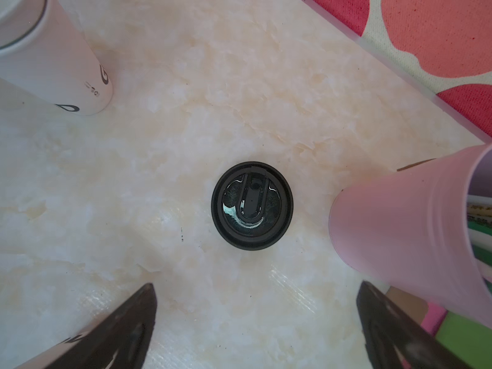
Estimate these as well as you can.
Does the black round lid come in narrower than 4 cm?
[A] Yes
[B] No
B
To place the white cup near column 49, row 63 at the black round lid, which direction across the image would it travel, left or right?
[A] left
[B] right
B
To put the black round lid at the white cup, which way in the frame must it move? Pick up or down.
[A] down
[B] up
B
